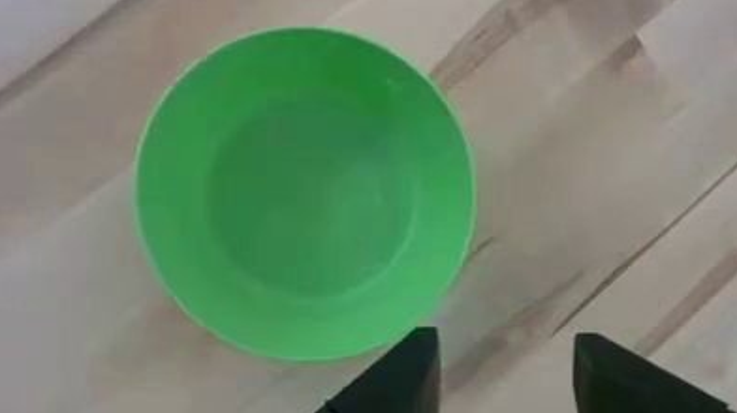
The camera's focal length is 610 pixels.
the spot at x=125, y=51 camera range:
10.2 in
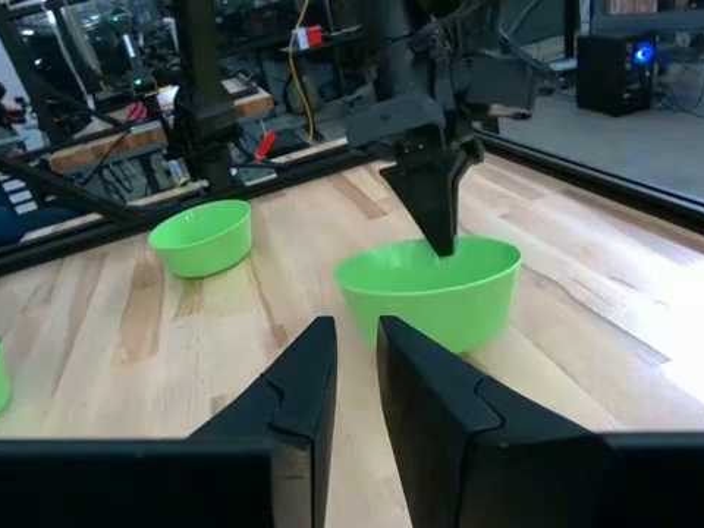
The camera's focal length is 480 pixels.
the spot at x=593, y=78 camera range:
126.2 in
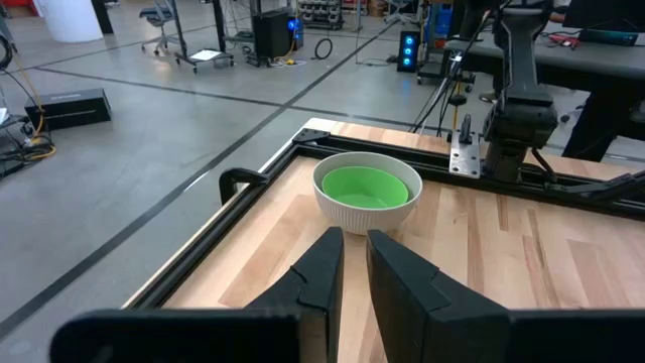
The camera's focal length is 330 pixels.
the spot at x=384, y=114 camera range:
113.7 in
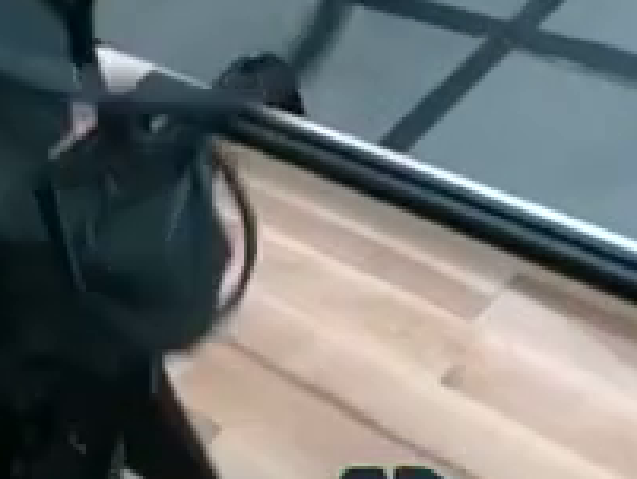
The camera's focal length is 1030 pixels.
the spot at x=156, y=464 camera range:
13.4 in
